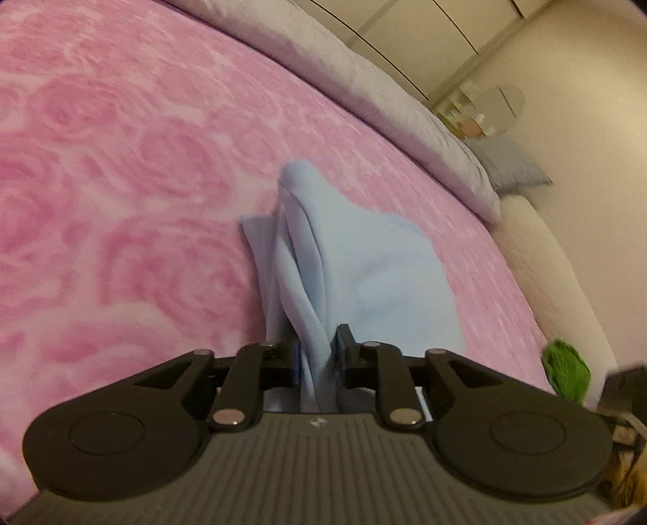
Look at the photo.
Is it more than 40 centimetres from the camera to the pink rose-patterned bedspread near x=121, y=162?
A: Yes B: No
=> B: No
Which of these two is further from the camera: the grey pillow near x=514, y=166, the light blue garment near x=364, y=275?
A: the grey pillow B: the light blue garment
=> A: the grey pillow
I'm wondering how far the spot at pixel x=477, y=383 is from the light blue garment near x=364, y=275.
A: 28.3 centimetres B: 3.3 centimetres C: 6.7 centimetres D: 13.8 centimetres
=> D: 13.8 centimetres
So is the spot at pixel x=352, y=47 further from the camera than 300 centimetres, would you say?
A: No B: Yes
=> A: No
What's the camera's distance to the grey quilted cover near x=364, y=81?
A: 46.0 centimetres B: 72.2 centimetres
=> B: 72.2 centimetres
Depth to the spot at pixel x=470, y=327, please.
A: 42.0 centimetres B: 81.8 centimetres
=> A: 42.0 centimetres
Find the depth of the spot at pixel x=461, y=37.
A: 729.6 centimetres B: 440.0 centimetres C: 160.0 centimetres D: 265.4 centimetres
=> C: 160.0 centimetres
